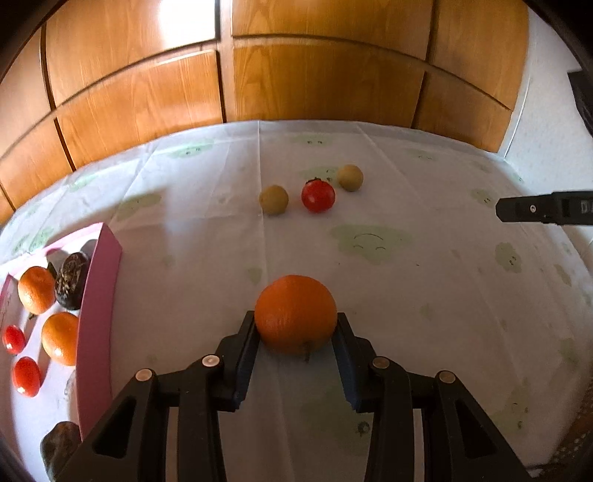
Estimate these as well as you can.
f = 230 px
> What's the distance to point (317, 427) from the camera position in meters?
0.088
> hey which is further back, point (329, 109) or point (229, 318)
point (329, 109)
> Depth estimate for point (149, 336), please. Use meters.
0.110
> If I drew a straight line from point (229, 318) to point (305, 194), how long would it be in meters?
0.111
